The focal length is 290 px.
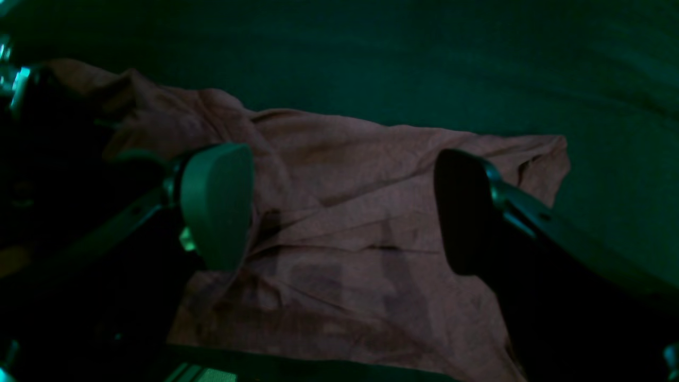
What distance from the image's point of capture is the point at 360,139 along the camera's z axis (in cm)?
23.1

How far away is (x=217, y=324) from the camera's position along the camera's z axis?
0.23 metres

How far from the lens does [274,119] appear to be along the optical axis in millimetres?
232

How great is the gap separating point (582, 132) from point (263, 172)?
256 mm

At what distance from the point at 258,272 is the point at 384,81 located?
181 millimetres

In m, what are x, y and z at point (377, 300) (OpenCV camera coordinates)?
(0.029, 0.085, 0.225)

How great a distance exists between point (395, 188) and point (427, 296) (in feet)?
0.29

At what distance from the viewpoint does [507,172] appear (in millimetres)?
226

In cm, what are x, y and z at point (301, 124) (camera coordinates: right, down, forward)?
(-3.1, -5.3, 23.2)

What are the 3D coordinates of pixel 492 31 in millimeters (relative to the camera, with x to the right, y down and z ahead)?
(122, -130, 234)

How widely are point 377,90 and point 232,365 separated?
247 millimetres

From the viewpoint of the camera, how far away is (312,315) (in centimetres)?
22.4

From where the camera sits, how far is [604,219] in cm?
22.8

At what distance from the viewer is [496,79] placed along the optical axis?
233mm

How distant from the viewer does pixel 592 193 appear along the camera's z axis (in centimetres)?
22.9

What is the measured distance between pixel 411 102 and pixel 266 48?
125 mm

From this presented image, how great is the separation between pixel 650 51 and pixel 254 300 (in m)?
0.38

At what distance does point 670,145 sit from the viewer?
0.754 feet
